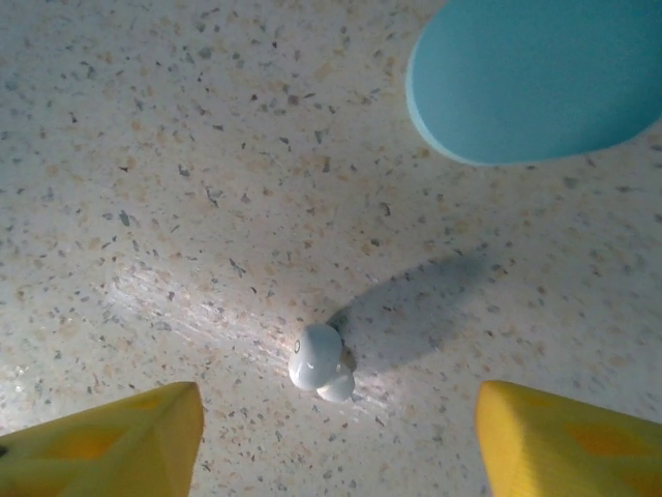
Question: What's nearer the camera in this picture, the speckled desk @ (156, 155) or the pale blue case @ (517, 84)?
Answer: the pale blue case

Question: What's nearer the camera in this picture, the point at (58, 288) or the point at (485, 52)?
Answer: the point at (485, 52)

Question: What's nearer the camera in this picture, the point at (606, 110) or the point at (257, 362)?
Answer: the point at (606, 110)

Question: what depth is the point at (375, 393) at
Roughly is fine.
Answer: ~137 mm

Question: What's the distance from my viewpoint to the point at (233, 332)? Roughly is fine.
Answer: ~138 mm

